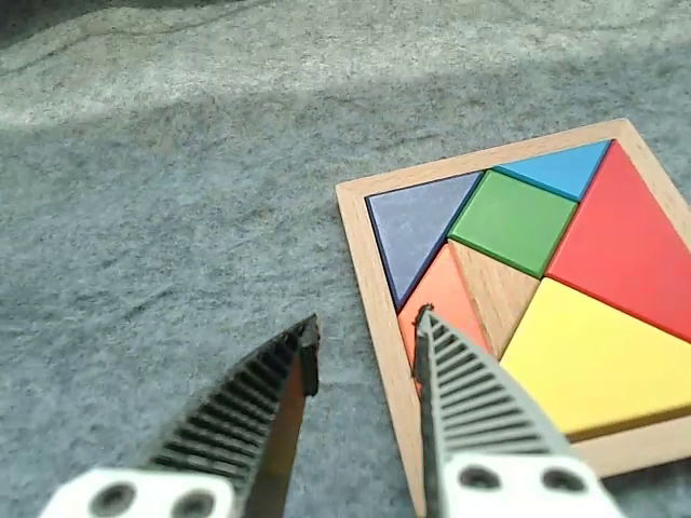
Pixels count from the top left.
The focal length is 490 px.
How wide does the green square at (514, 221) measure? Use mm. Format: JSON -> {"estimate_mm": 34}
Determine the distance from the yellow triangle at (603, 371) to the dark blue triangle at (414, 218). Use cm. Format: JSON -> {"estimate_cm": 8.0}
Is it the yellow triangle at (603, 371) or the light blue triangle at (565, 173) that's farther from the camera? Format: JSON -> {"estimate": "light blue triangle"}
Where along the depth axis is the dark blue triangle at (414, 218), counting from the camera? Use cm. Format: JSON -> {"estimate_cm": 18.3}
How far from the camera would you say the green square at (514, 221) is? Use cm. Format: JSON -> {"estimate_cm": 17.6}
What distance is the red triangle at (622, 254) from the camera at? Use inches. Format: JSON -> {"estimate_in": 6.5}
